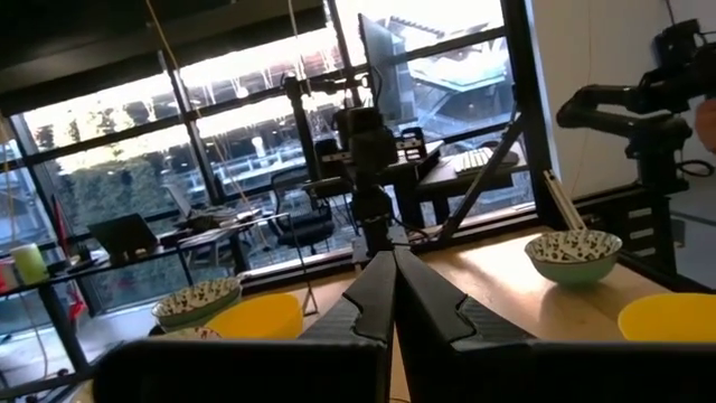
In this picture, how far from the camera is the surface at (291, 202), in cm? 328 centimetres
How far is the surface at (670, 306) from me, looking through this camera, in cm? 35 centimetres
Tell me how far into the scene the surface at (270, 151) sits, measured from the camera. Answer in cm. 325 centimetres
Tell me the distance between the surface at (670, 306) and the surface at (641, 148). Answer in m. 0.52 metres
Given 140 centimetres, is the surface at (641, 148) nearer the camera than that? Yes
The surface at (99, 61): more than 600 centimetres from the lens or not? No
